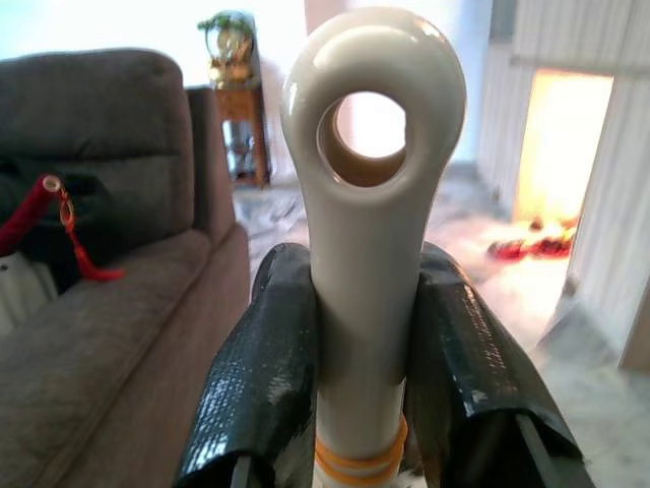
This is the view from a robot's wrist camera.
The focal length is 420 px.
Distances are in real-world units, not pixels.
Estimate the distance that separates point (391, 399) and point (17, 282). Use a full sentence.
The straight-line distance between point (391, 399) and point (17, 282) is 99.7 centimetres.
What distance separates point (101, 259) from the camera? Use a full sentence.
From where the picture was taken, point (101, 259) is about 87.9 centimetres away.
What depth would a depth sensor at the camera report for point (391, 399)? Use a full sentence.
As far as I can tell, point (391, 399) is 9.0 centimetres from the camera.
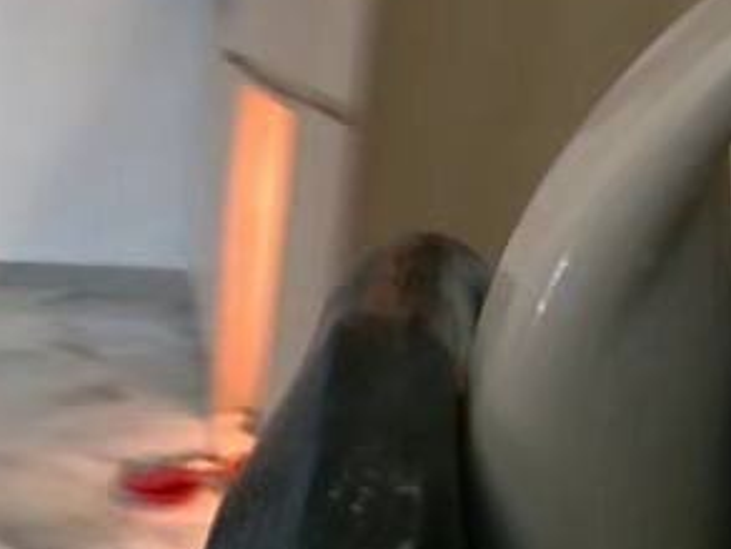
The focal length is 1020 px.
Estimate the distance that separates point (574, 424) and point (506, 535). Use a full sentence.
The straight-line distance between point (574, 424) and point (506, 535) is 0.9 centimetres.
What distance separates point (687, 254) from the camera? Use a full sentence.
From where the picture was taken, point (687, 254) is about 6.5 centimetres away.
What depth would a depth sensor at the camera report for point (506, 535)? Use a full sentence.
As far as I can tell, point (506, 535) is 6.6 centimetres from the camera.
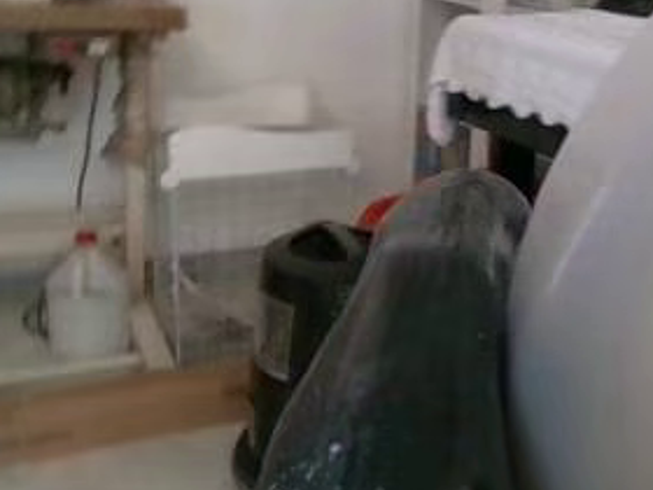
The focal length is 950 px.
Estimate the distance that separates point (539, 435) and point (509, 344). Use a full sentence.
The straight-line distance between point (539, 435) and point (509, 344) is 0.7 centimetres.
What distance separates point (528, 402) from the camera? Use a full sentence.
From where the picture was taken, point (528, 402) is about 6.7 centimetres away.
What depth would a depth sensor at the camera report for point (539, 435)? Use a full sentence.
As far as I can tell, point (539, 435) is 6.7 centimetres from the camera.
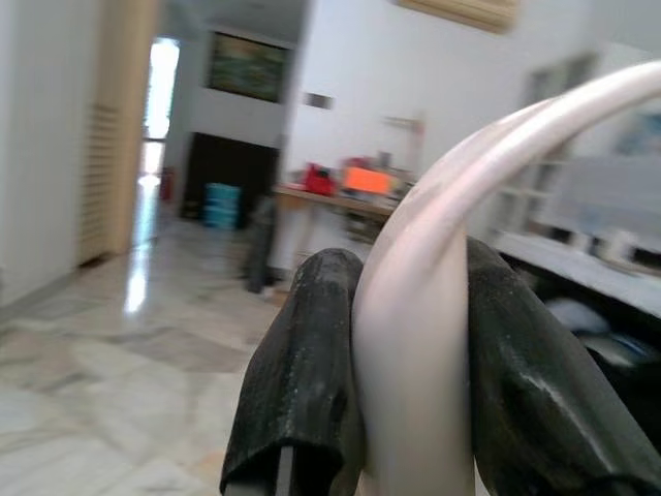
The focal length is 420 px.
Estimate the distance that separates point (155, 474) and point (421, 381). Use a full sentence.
The straight-line distance between point (155, 474) and point (421, 381) is 112.0 centimetres.
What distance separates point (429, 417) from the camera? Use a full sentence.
From where the picture was taken, point (429, 417) is about 6.5 centimetres away.
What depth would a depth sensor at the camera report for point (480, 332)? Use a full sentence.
As far as I can tell, point (480, 332) is 6.2 centimetres from the camera.
